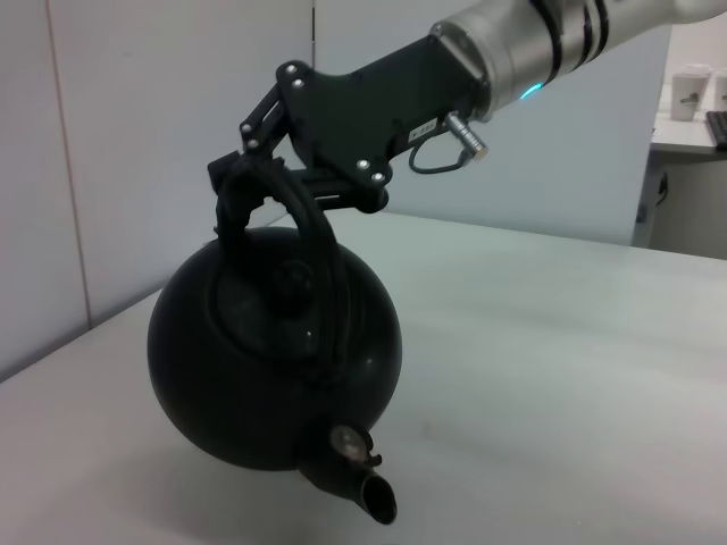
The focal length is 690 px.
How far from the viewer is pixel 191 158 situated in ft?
2.184

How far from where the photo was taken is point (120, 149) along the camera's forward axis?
1.892 ft

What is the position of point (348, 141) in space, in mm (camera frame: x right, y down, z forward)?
(-4, -63, 325)

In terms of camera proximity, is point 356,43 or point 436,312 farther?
point 356,43

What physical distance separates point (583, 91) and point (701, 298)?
0.258 m

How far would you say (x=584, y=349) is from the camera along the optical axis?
1.819 feet

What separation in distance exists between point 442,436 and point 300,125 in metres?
0.225

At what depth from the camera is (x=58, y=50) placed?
501 millimetres

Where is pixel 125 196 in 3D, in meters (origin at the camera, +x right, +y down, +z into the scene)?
(-0.196, -0.067, 0.593)

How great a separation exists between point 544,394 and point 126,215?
0.373m

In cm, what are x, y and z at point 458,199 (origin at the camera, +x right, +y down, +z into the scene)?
(12.7, -9.4, 85.6)

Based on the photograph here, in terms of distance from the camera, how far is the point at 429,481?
0.403m

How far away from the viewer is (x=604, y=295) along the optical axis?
0.653 meters

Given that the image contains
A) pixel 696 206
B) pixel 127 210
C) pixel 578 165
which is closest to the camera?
pixel 127 210

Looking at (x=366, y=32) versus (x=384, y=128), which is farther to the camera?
(x=366, y=32)

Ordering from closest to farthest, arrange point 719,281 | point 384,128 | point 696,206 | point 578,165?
1. point 384,128
2. point 719,281
3. point 578,165
4. point 696,206

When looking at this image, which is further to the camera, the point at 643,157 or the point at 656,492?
the point at 643,157

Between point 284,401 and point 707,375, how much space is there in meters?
0.356

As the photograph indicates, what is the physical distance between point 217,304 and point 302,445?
7.9cm

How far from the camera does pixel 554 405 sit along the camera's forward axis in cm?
47.9

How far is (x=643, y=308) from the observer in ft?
2.057

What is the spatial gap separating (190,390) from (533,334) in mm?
334

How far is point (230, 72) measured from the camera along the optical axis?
700 millimetres
